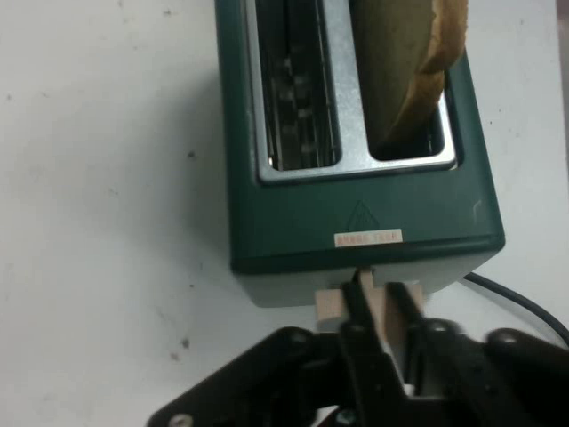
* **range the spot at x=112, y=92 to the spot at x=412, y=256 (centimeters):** 31.3
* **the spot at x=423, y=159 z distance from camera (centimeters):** 25.1
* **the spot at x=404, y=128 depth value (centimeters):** 28.0
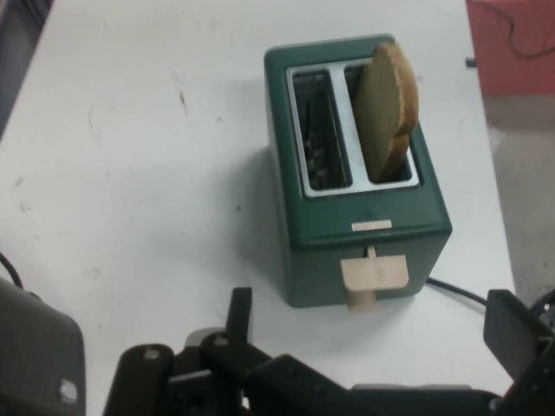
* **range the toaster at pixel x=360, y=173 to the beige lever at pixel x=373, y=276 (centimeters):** 8.5
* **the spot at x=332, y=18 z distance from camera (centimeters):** 75.3
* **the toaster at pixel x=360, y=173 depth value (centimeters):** 42.6
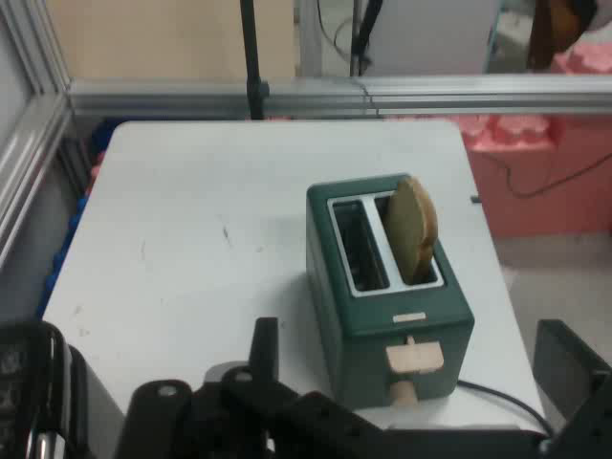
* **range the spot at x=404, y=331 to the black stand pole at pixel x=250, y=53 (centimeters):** 67.3
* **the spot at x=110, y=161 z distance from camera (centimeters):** 97.0
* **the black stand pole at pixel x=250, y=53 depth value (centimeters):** 103.3
